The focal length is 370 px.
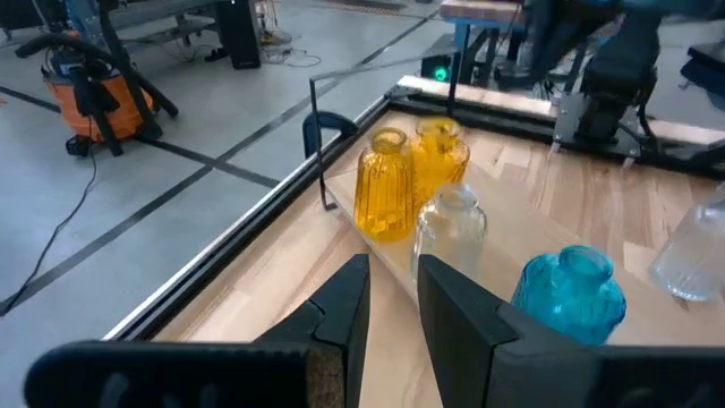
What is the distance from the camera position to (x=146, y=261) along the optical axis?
1552mm

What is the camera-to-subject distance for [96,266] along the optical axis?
1.531m

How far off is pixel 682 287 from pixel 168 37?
3.982 metres

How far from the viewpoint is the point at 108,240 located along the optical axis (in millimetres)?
1648

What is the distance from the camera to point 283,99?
283.7 cm

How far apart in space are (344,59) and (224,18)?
1.112 m

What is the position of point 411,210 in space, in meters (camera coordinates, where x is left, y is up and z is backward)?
(-0.049, -0.003, -0.387)

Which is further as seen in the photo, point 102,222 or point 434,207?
point 102,222

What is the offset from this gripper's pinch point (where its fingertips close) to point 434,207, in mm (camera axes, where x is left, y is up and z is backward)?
(-47, 18, -190)

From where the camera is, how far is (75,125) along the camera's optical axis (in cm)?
212.3

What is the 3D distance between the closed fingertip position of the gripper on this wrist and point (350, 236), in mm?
352

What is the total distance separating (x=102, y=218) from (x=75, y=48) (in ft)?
3.086

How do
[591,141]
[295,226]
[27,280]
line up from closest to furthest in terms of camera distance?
[295,226] → [591,141] → [27,280]

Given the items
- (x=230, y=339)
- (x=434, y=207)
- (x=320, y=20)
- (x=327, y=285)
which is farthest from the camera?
(x=320, y=20)

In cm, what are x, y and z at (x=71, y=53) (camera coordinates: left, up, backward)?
(158.1, 82.8, -195.9)

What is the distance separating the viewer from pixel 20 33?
3725 mm

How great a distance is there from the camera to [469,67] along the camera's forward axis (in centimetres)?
214.4

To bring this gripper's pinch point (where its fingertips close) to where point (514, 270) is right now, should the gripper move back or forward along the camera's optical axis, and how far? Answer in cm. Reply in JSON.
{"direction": "forward", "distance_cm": 24.8}

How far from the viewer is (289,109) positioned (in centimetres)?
269.3

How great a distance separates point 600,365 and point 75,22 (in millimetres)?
3401

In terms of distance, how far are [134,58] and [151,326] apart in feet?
13.253

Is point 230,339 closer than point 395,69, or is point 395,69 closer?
point 230,339

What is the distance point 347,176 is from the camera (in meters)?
0.482

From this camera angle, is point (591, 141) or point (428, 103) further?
point (428, 103)

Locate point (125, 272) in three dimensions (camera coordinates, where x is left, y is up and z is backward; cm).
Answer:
(99.0, -27.0, -150.3)

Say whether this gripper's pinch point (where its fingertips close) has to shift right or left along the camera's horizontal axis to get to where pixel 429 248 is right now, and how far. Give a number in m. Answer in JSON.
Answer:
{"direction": "right", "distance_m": 0.044}

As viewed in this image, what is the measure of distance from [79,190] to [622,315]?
2.395 m
